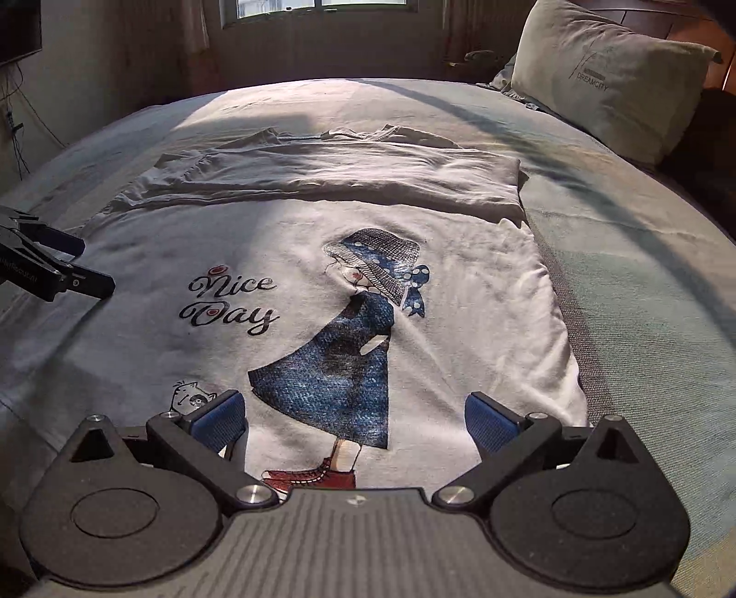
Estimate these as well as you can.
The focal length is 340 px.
**Where along the depth axis is point column 264, row 288, counting from the camera? Answer in a sentence.**
Along the camera's viewing axis, point column 264, row 288 is 20.5 cm out.

**Range to point column 105, row 182? Answer in a sentence.**
The z-distance from the camera to point column 105, row 182 is 41.3 cm.

**Ranking point column 539, row 103 and point column 518, row 250 by distance from the camera, which comes out farther? Answer in a sentence.**
Out of point column 539, row 103 and point column 518, row 250, the one further from the camera is point column 539, row 103.

**If I'm looking through this camera, how far away is point column 266, row 290? Answer in a sentence.**
The estimated depth of point column 266, row 290 from the camera is 20.4 cm.

**Report the depth value at point column 277, row 316. Answer in a sentence.**
Looking through the camera, point column 277, row 316 is about 18.8 cm away.

**From the camera, how far is point column 355, row 266? Answer in a sentence.**
The estimated depth of point column 355, row 266 from the camera is 21.5 cm.

